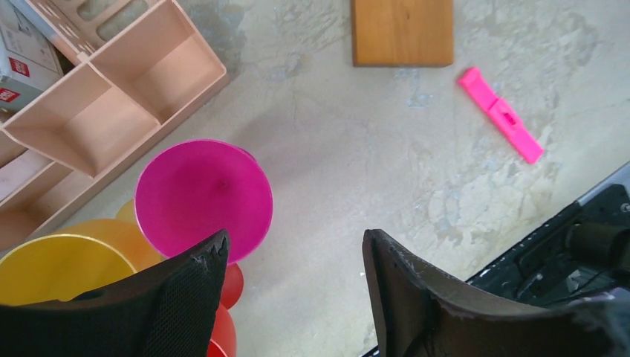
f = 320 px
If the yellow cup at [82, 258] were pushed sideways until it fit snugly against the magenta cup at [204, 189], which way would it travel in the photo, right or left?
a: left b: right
b
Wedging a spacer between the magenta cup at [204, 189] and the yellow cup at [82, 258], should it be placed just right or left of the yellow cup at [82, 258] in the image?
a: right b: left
a
